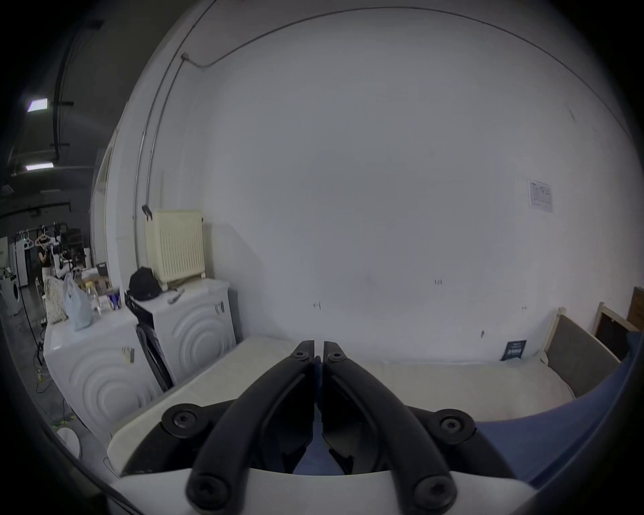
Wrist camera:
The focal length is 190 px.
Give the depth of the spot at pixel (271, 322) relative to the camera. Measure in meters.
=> 1.227m
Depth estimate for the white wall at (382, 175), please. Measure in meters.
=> 0.860m
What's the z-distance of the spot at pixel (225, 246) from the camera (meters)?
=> 1.285m
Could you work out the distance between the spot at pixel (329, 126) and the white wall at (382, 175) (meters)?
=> 0.417m
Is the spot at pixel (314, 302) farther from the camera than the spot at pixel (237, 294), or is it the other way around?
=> The spot at pixel (237, 294)
